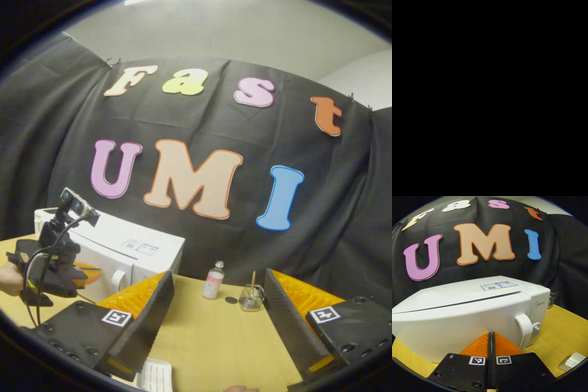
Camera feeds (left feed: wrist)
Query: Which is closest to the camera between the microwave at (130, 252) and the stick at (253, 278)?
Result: microwave
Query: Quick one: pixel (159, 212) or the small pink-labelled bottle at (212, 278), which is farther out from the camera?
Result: pixel (159, 212)
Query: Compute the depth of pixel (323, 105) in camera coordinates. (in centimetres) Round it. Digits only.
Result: 60
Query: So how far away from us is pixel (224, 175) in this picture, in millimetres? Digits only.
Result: 701
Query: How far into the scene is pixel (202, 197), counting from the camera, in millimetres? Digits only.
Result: 714
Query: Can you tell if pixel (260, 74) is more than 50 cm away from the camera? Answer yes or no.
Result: Yes
